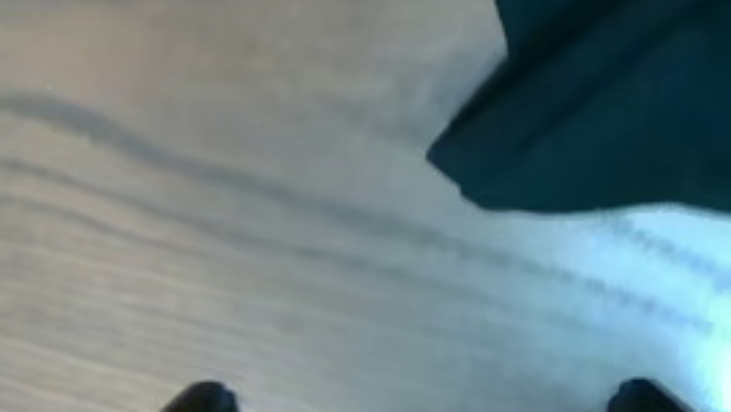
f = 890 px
nearest pick (point (598, 206), point (227, 94)): point (598, 206)
which nearer point (186, 154) vs point (511, 107): point (511, 107)
distance between point (511, 107) and point (186, 154) (millimetres): 116
point (595, 53) camera depth (millimetres): 230
point (525, 1) depth from viewpoint (millimetres): 239
true distance point (525, 1) to point (492, 50) (millimetres): 17
